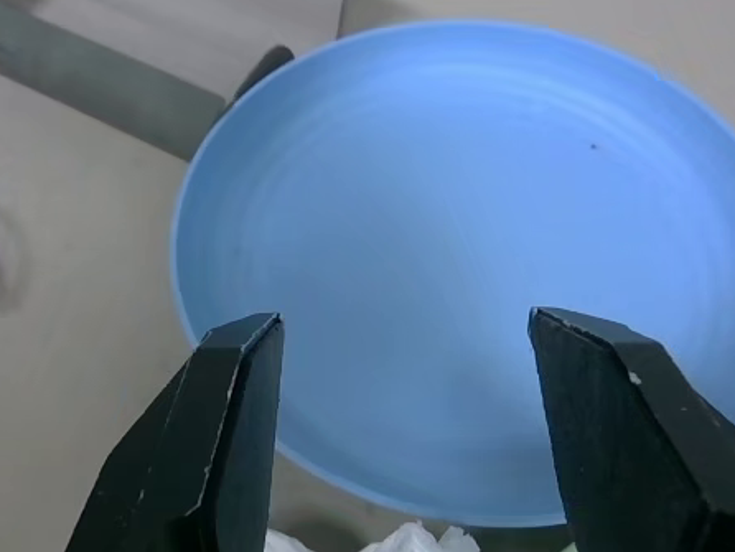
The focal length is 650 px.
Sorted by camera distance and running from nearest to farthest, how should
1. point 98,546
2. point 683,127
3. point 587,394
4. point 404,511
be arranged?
point 98,546 → point 587,394 → point 404,511 → point 683,127

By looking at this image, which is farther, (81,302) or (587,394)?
(81,302)

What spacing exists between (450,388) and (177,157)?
0.444ft

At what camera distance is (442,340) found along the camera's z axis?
20.7 centimetres

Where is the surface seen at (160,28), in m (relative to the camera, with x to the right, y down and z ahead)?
(-0.090, -0.108, 0.275)

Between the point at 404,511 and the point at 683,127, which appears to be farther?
the point at 683,127

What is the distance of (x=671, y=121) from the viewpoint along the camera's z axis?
0.237 metres

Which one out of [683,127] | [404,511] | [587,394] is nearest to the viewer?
[587,394]

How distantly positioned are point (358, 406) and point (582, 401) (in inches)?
4.42

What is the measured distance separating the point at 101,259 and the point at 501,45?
17.0cm

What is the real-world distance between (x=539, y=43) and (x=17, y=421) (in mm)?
224

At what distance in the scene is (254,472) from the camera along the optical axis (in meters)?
0.077

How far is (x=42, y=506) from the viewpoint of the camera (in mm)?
176

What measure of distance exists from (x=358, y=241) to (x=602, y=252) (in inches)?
3.32

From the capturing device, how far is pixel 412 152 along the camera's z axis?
0.244 m

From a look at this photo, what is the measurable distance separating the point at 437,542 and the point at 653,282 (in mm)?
117

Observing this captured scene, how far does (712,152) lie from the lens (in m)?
0.229

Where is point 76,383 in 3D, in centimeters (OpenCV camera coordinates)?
(-8.9, 3.3, 19.4)

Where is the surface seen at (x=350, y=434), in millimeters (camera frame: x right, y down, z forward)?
(-5, 45, 185)

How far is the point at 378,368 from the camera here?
0.200 metres

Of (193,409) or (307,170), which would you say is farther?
(307,170)

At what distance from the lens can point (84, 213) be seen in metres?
0.228

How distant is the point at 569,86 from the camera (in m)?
0.250
